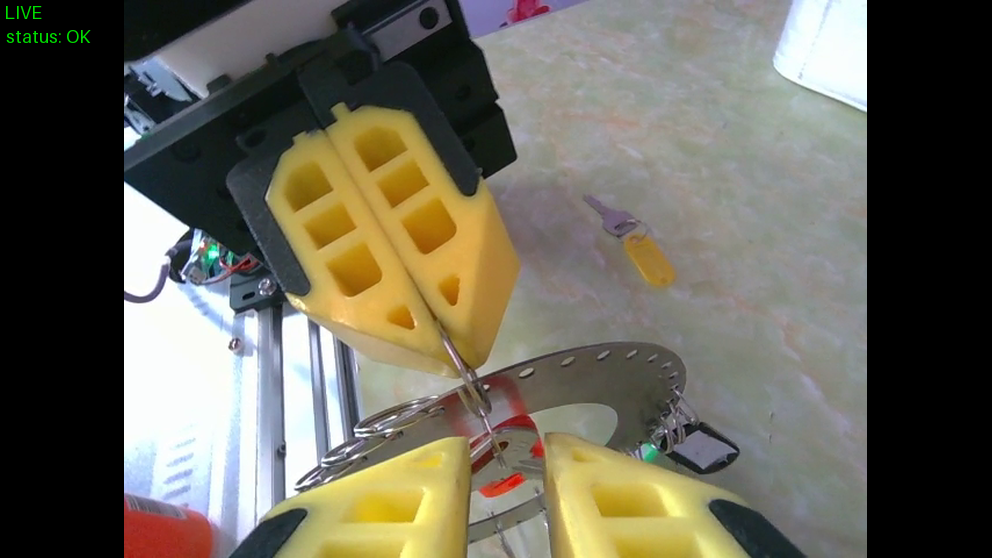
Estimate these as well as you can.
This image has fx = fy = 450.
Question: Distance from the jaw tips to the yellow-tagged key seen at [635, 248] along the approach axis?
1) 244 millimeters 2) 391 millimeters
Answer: 1

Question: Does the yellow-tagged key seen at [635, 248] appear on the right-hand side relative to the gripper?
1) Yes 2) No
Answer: 1

